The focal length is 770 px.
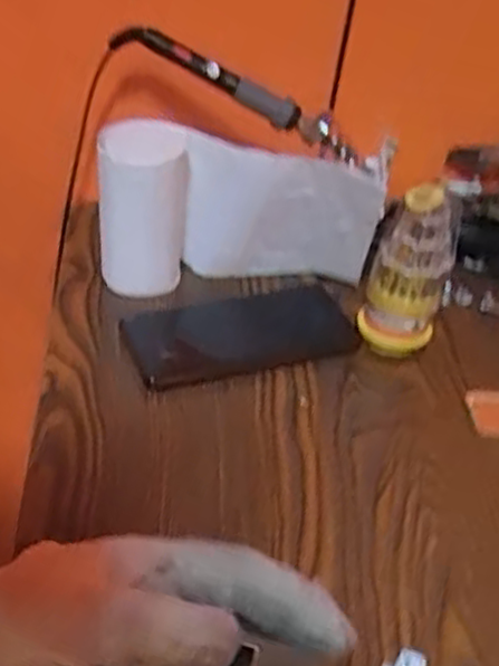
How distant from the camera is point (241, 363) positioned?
0.55 meters

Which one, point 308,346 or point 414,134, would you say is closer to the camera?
point 308,346

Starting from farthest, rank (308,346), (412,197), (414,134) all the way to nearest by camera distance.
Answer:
1. (414,134)
2. (308,346)
3. (412,197)

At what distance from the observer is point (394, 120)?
0.71m

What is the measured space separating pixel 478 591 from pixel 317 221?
0.29 m

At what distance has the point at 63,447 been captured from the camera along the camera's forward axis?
0.48 metres

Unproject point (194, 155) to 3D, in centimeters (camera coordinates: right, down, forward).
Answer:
(-4.4, -12.4, 60.6)

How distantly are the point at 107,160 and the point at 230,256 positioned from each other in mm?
136

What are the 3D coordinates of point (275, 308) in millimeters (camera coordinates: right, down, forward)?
(17, -14, 603)

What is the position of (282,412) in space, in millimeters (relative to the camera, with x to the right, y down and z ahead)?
(21, 55, 528)

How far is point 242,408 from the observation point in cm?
52.8

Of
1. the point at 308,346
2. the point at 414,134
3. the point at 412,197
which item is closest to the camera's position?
the point at 412,197

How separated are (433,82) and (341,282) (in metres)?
0.15

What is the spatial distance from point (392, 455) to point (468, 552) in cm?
8.0

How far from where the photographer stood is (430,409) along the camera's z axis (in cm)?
52.4

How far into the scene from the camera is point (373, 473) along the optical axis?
48.3cm

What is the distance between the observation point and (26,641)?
232 millimetres

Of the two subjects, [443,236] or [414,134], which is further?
[414,134]

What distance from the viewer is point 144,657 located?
0.22 metres

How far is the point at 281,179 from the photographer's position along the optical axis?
583 mm

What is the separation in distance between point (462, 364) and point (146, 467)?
0.769 ft

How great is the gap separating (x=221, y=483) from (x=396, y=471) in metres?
0.11
